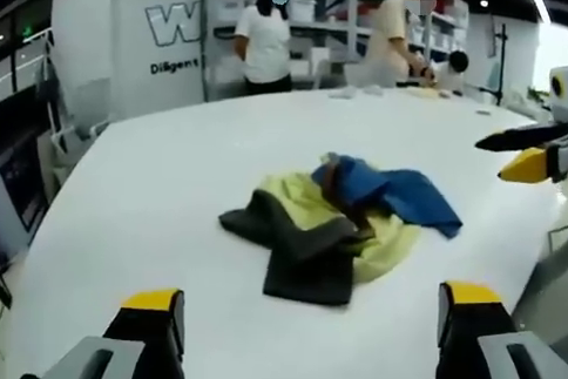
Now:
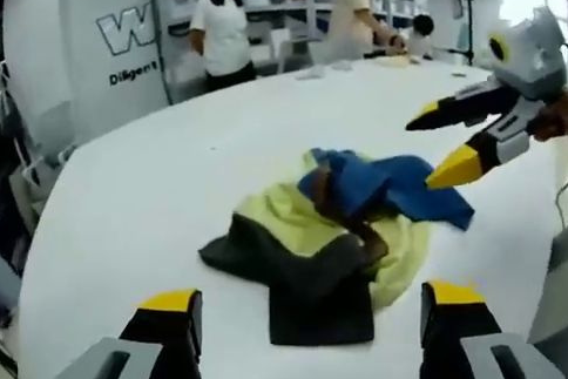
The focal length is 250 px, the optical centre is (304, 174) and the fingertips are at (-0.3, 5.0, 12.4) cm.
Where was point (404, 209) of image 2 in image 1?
[398, 211]
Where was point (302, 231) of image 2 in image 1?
[307, 213]
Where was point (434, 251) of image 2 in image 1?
[420, 248]
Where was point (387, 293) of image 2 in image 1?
[369, 270]
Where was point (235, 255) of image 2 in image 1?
[249, 223]
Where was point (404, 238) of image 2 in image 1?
[391, 230]
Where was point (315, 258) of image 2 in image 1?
[313, 231]
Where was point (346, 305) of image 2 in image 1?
[331, 274]
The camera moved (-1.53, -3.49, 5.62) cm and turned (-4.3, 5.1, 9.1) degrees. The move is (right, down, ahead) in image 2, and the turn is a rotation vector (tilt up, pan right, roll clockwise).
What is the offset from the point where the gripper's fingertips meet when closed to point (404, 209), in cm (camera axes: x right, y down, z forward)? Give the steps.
Same point in image 1: (398, 211)
Lens distortion: small
Corrected for the turn = (398, 211) rotated by (4.3, -5.1, -9.1) degrees = (376, 178)
Disparity in y = 178 - 209 = -31 px
Pixels from centre = 178 - 174 = 4 px
Depth = (focal length * move down - pixels from centre * move ahead) / disparity = (250 * (-3.49) - 4 * 5.62) / (-31) = (-872.5 - 22.48) / (-31) = -894.98 / (-31) = 28.9 cm
Right of the camera ~ 12.2 cm
Down from the camera ~ 4.3 cm
Offset = (right, down, depth) - fingertips = (12.2, 4.3, 28.9) - (-0.3, 5.0, 12.4) = (12.5, -0.7, 16.5) cm
Between the fingers? no
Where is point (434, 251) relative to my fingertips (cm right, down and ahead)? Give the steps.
Same point in image 1: (420, 248)
Lens distortion: too large to triangulate
Estimated depth ~ 23.8 cm
Right of the camera ~ 14.3 cm
Down from the camera ~ 8.4 cm
Offset = (right, down, depth) - fingertips = (14.3, 8.4, 23.8) - (-0.3, 5.0, 12.4) = (14.6, 3.4, 11.4) cm
Between the fingers? no
